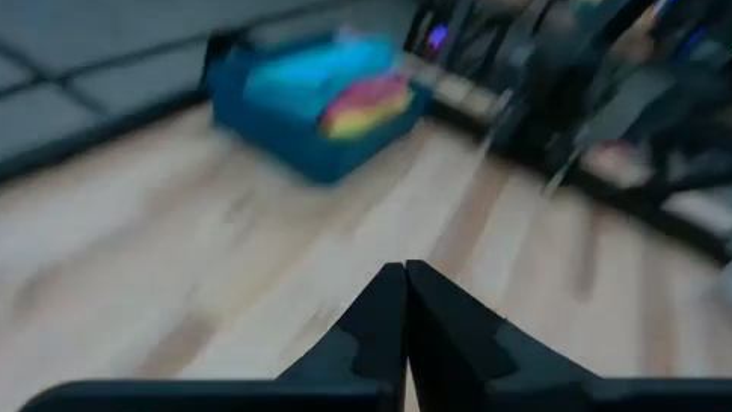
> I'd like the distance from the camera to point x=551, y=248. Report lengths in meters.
I'd estimate 0.556 meters.
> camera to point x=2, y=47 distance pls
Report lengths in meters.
It's roughly 2.014 meters from the lens.
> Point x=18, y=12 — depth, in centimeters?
Close to 227.5 centimeters.
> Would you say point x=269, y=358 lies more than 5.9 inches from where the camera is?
Yes
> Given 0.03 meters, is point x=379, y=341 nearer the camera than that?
No
